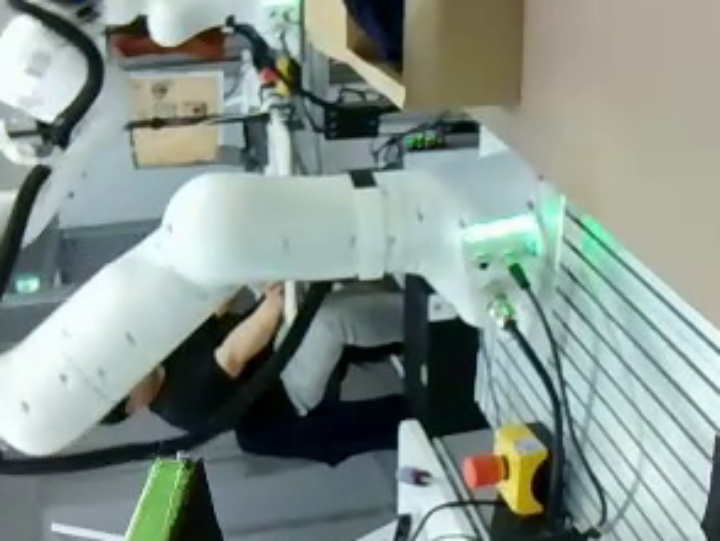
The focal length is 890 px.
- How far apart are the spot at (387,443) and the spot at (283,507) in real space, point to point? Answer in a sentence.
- From the spot at (387,443) to the spot at (283,507) it is 1.21 m.
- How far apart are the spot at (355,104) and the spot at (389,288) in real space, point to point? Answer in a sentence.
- From the spot at (355,104) to the spot at (389,288) it is 0.75 m.
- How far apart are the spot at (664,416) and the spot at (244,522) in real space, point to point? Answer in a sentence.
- From the spot at (664,416) to the spot at (244,522) it is 3.66 m.
